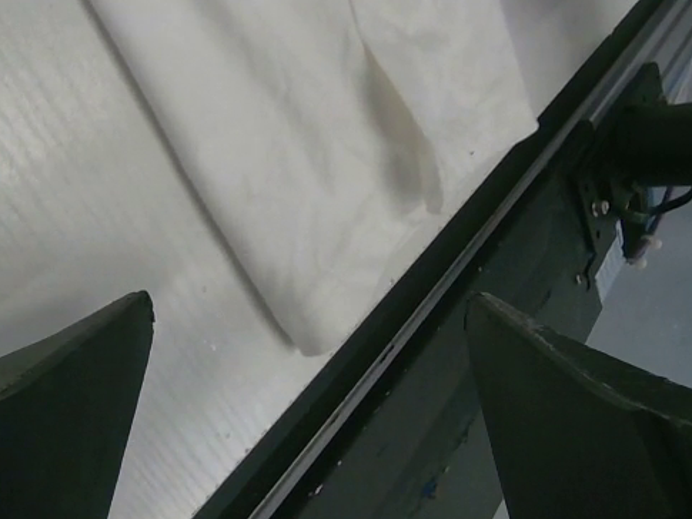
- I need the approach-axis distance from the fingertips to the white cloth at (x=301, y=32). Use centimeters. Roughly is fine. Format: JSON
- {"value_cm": 11}
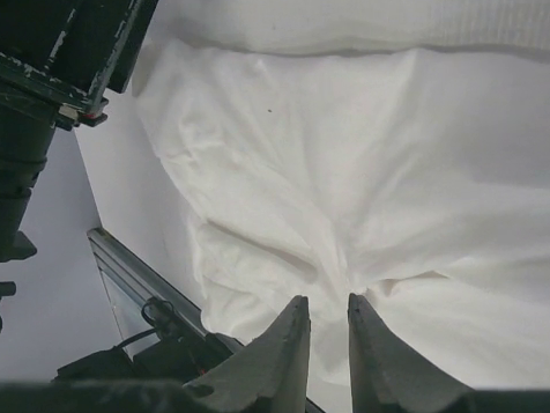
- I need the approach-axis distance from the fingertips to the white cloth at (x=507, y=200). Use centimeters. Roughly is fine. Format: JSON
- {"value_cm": 6}
